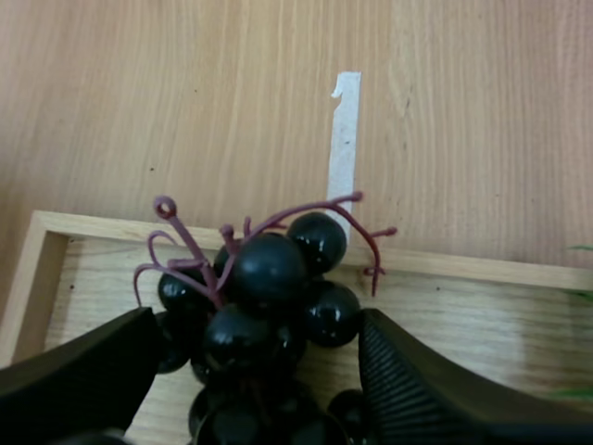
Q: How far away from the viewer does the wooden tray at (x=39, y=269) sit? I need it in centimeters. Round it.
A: ~15 centimetres
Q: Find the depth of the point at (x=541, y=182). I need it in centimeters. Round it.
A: ~16 centimetres
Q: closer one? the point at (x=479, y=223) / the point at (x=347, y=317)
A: the point at (x=347, y=317)
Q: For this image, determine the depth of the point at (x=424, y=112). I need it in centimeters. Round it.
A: ~17 centimetres
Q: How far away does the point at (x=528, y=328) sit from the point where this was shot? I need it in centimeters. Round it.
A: ~14 centimetres
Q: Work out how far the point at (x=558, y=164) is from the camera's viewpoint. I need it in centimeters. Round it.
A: ~16 centimetres
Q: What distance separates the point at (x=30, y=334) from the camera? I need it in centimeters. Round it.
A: ~15 centimetres
